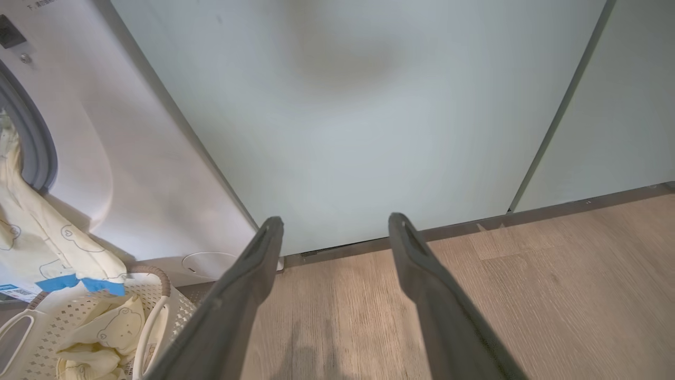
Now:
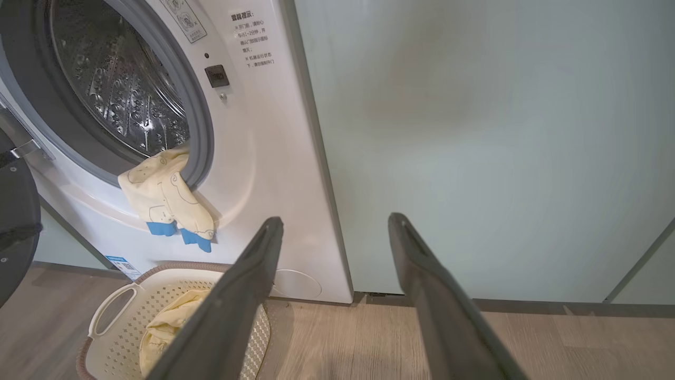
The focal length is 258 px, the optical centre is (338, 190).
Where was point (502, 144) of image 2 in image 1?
[373, 67]
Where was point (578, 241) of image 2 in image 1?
[472, 161]
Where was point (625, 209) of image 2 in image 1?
[508, 120]
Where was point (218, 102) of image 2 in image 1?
[22, 67]
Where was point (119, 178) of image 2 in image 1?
out of view
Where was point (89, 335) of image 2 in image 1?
out of view
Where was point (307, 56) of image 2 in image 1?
out of view
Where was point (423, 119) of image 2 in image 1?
[277, 46]
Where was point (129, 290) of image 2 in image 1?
[24, 318]
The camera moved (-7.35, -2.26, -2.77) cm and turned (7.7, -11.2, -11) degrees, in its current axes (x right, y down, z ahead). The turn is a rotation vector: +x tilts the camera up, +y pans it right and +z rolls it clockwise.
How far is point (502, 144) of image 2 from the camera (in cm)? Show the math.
Same point in image 1: (373, 67)
Lens distortion: small
Without the rotation = (373, 67) rotated by (-7.7, 11.2, 11) degrees = (443, 115)
Shift in x = 443 - 502 = -59 px
Pixels from centre = 443 - 338 = 105 px
Depth = (focal length * move right - pixels from centre * move ahead) / shift = (258 * (-7.35) - 105 * (-2.77)) / (-59) = (-1896.3 - (-290.85)) / (-59) = -1605.45 / (-59) = 27.2 cm
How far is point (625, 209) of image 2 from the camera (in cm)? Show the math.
Same point in image 1: (508, 120)
Lens distortion: too large to triangulate
Estimated depth: about 29.0 cm
